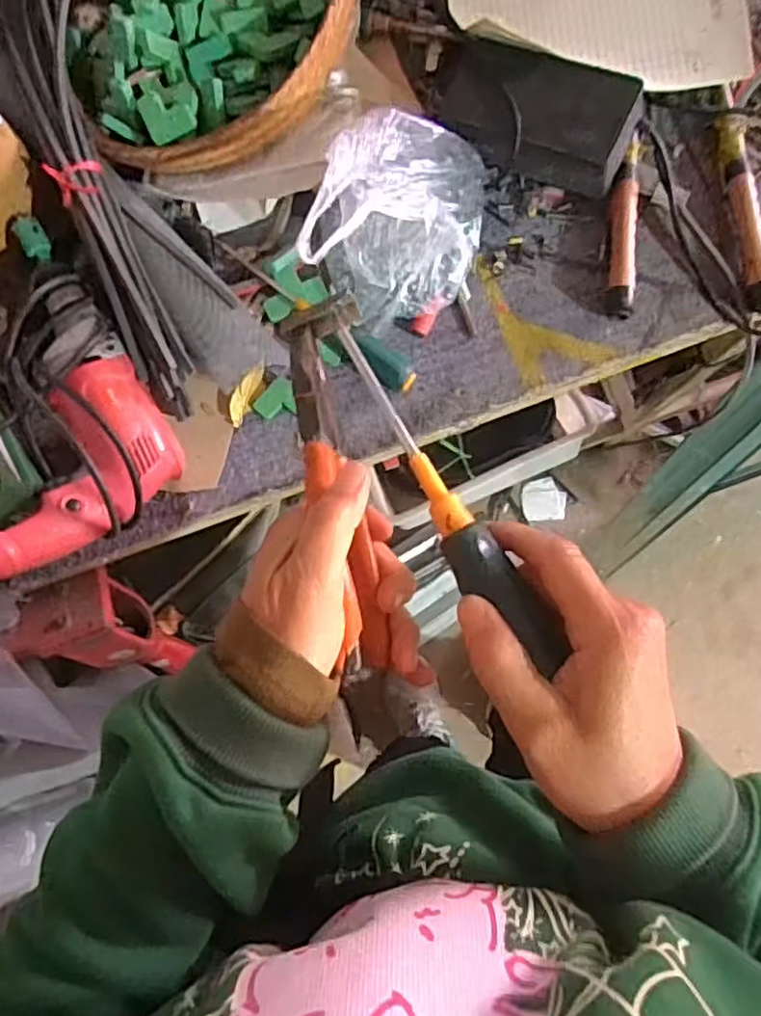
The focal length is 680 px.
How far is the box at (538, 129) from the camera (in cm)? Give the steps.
Edge pixels: (436, 77), (633, 134)
Physical span ≈ 18.3 cm
Apparent span = √((633 - 436)² + (134 - 77)²) = 205 px
Depth = focal length × physical span / apparent span = 680 × 18.3 / 205 = 60.7 cm
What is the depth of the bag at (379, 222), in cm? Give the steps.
Edge pixels: (434, 122), (361, 328)
Physical span ≈ 18.4 cm
Apparent span = √((434 - 361)² + (328 - 122)²) = 219 px
Depth = focal length × physical span / apparent span = 680 × 18.4 / 219 = 57.1 cm
